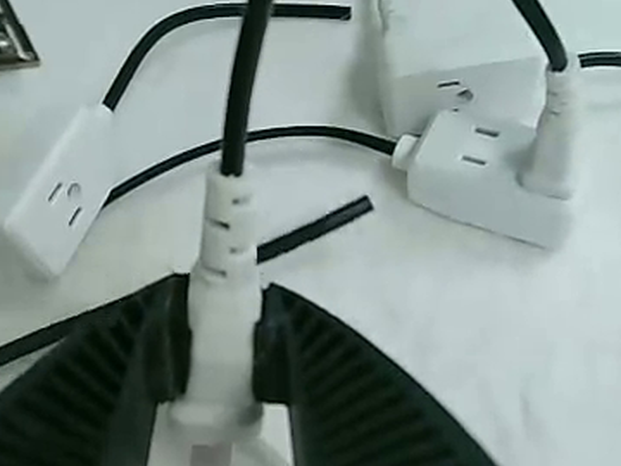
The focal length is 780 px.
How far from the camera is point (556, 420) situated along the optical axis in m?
0.20

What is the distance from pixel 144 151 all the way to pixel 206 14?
0.219 feet

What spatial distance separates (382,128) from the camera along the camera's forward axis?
10.24 inches

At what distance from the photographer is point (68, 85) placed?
27.9 centimetres

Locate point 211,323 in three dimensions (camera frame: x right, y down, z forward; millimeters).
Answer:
(-17, 15, 130)

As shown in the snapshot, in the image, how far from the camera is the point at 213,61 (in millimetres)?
281

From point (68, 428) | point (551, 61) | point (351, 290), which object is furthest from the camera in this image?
point (351, 290)

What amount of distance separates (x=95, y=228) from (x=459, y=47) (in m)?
0.13

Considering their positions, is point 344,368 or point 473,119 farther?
point 473,119

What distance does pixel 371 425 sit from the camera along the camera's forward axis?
9.9cm

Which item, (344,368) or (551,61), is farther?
(551,61)

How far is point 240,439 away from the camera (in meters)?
0.14

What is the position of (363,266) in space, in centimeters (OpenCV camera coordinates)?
(1.5, 1.0, 23.0)

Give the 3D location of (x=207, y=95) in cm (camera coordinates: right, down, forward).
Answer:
(-3.6, -4.9, 27.2)

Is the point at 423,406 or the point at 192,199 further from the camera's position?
the point at 192,199

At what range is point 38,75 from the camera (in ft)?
0.93

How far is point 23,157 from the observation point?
8.58 inches

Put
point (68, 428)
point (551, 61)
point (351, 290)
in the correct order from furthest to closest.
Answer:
1. point (351, 290)
2. point (551, 61)
3. point (68, 428)

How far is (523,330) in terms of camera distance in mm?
216

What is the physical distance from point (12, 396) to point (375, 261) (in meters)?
0.14

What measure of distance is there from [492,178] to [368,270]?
0.04m

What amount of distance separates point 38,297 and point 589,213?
0.542 ft

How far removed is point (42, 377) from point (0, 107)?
7.75 inches
